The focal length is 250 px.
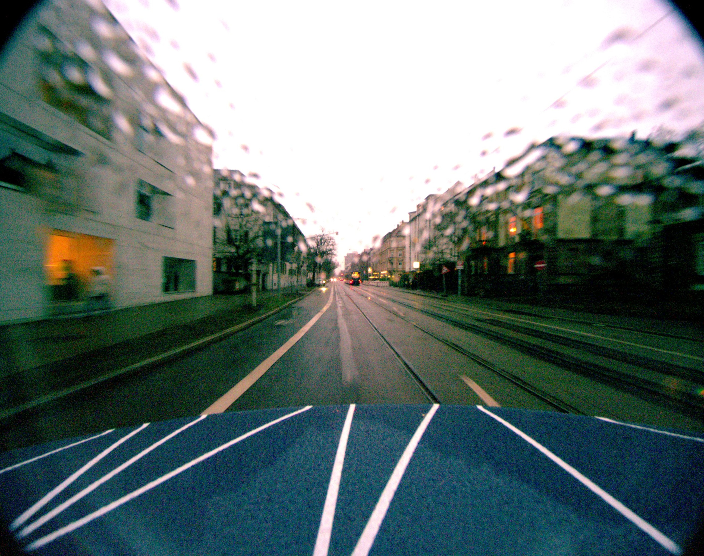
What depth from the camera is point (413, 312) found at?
12157mm

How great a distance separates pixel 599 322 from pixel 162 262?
21033 millimetres

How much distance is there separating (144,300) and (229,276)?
11.3 metres

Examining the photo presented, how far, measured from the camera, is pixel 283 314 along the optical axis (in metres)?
11.7

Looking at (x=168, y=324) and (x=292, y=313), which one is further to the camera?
(x=292, y=313)

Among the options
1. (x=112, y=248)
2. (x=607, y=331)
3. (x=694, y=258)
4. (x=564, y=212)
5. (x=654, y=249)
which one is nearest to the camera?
(x=607, y=331)

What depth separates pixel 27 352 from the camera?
5444 mm

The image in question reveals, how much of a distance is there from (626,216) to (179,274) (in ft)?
121

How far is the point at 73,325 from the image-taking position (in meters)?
8.17

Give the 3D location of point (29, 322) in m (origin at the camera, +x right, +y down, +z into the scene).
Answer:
(-10.16, 1.32, 7.75)

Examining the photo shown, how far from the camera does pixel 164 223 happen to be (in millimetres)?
14086

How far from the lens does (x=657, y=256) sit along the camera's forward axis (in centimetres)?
1450

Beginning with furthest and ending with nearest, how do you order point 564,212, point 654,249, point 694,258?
point 564,212 → point 654,249 → point 694,258

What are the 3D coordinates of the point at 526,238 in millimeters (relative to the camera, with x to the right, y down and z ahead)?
(16290, -3974, 23305)

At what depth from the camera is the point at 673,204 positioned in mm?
13888

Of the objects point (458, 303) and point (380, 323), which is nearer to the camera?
point (380, 323)

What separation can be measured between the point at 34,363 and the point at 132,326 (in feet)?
11.6

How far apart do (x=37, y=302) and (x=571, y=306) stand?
23036 millimetres

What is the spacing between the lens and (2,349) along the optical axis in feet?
18.4

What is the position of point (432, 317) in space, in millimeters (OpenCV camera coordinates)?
(3450, 1589, 10816)

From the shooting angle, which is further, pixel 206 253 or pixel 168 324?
pixel 206 253

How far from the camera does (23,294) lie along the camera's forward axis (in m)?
7.60

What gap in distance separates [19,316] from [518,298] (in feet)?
86.3
